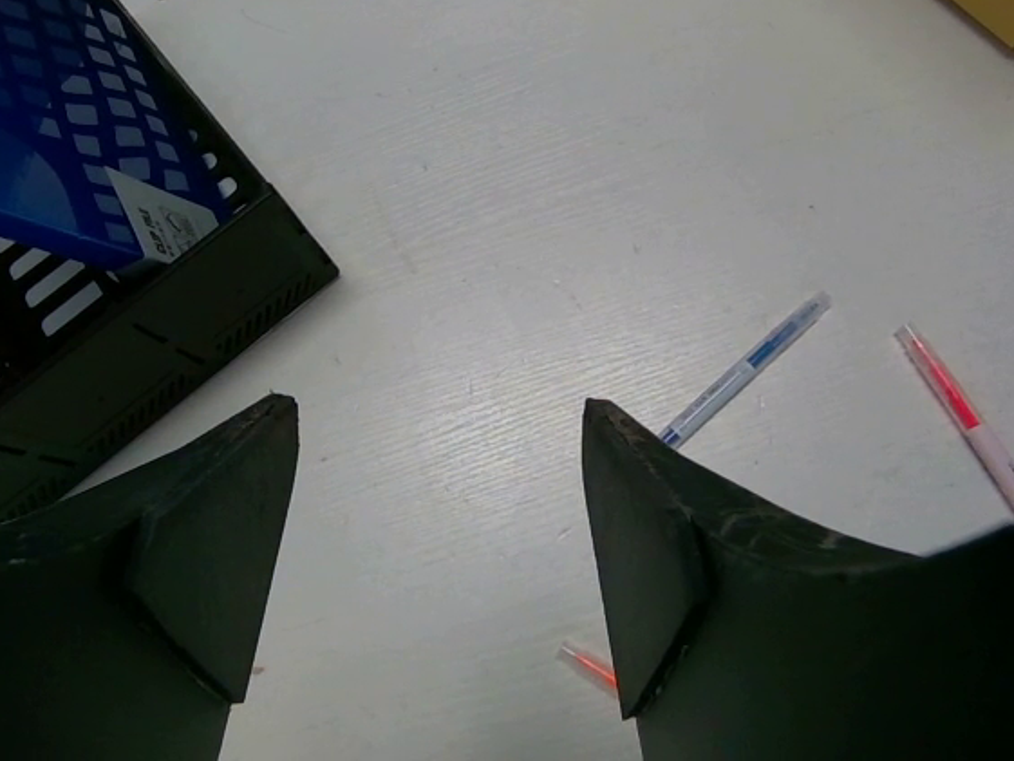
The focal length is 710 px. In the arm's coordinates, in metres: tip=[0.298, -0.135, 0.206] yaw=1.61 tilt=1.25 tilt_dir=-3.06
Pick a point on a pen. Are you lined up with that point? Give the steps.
Pen: at (987, 445)
Going straight down, the gripper lands at: (507, 517)
Error right in the picture ≈ 0.214 m
Error up in the picture ≈ 0.027 m
Picture right, in the arm's axes = (cos(yaw), sin(yaw)) = (cos(1.61), sin(1.61)) = (-0.039, 0.999)
Picture up, in the arm's axes = (-sin(yaw), cos(yaw)) = (-0.999, -0.039)
Move = error right × picture right + error up × picture up = 0.214 × (-0.039, 0.999) + 0.027 × (-0.999, -0.039) = (-0.035, 0.213) m
Goal = tip + move = (0.298, -0.135) + (-0.035, 0.213) = (0.263, 0.078) m
Length of the move = √((-0.035)² + 0.213²) = 0.216 m
Lined up (within 0.02 m)? 0.216 ≥ 0.02, so no
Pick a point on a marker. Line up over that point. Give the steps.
Marker: at (803, 319)
Going straight down, the gripper lands at: (507, 517)
Error right in the picture ≈ 0.147 m
Error up in the picture ≈ 0.090 m
Picture right, in the arm's axes = (cos(yaw), sin(yaw)) = (cos(1.61), sin(1.61)) = (-0.039, 0.999)
Picture up, in the arm's axes = (-sin(yaw), cos(yaw)) = (-0.999, -0.039)
Move = error right × picture right + error up × picture up = 0.147 × (-0.039, 0.999) + 0.090 × (-0.999, -0.039) = (-0.096, 0.143) m
Goal = tip + move = (0.298, -0.135) + (-0.096, 0.143) = (0.202, 0.008) m
Length of the move = √((-0.096)² + 0.143²) = 0.172 m
Lined up already (within 0.02 m)? 0.172 ≥ 0.02, so no
